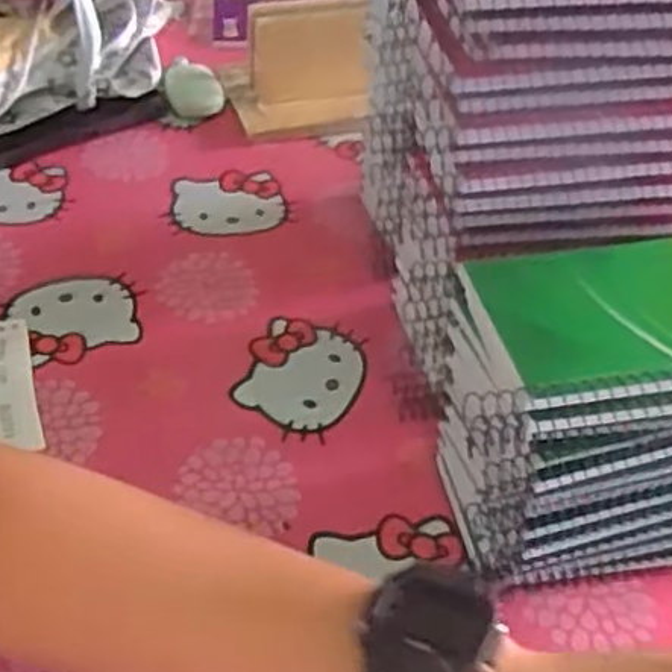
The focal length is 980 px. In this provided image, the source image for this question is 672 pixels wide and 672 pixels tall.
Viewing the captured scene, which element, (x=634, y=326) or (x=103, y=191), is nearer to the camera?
(x=634, y=326)

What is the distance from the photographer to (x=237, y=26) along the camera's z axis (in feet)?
2.75

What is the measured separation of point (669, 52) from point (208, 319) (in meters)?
0.29

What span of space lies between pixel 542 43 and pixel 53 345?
31.4 centimetres

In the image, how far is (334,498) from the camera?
0.50m

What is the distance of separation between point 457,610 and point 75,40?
573 mm

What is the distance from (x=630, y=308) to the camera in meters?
0.41

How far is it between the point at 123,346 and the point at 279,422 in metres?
0.11

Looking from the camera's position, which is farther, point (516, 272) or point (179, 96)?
point (179, 96)

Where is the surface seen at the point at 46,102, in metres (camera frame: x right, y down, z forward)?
(-0.213, -0.171, 0.722)

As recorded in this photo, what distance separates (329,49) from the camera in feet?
2.44

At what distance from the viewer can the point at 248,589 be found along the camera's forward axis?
317 mm

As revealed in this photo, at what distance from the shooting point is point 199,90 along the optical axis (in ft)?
2.46

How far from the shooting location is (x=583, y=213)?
0.48m

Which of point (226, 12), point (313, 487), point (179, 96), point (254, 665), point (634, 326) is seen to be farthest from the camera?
point (226, 12)

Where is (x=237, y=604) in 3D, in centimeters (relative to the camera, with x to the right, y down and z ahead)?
(-3.2, 8.7, 31.5)

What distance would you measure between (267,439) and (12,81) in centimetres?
34.5

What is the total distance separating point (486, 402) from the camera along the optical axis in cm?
37.8

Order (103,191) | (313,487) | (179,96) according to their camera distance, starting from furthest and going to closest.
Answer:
1. (179,96)
2. (103,191)
3. (313,487)

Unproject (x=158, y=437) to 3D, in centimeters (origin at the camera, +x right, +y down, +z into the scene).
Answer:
(-9.6, 5.5, 52.4)

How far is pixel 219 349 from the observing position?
0.57 m

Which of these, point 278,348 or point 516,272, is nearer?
point 516,272

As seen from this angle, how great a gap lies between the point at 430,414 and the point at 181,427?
136 mm
